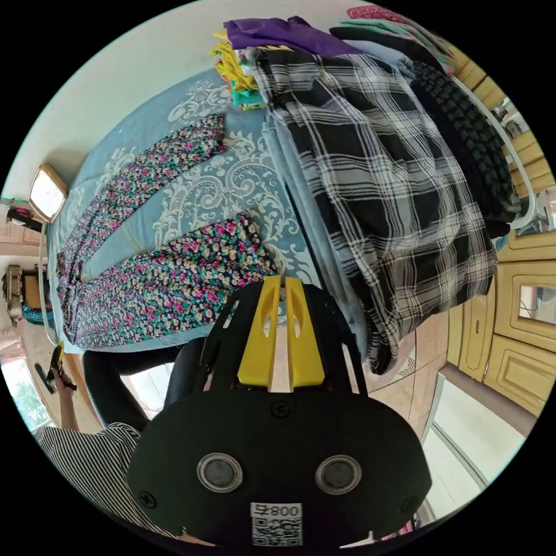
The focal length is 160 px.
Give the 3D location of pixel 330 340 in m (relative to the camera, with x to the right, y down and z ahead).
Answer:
(0.025, 0.030, 0.073)

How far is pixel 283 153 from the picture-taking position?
0.512 feet

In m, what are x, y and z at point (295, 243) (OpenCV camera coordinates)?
(0.031, -0.060, 0.279)

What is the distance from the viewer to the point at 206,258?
0.949ft

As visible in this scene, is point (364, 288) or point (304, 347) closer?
point (304, 347)

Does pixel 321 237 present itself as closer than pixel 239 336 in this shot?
No

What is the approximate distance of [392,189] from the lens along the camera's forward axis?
0.113 m

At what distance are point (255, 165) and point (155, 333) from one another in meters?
0.419

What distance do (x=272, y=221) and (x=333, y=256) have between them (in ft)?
0.531

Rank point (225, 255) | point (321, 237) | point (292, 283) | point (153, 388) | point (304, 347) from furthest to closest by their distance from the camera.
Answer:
point (153, 388), point (225, 255), point (321, 237), point (292, 283), point (304, 347)

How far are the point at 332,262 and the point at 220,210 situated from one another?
0.240m

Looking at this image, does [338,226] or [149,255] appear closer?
[338,226]

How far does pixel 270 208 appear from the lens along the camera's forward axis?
0.933 ft

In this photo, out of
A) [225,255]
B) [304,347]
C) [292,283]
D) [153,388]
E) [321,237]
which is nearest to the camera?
[304,347]

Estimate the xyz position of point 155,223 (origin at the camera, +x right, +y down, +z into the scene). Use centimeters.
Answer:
(-28.0, -12.8, 30.6)

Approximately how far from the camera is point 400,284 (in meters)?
0.160

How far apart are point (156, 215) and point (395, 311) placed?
48.0 centimetres

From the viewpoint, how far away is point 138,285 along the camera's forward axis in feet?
0.989

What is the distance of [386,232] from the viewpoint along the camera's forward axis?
123mm

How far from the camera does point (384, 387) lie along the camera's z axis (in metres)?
0.872

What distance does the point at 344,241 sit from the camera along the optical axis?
0.129 metres

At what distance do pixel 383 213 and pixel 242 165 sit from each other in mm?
293
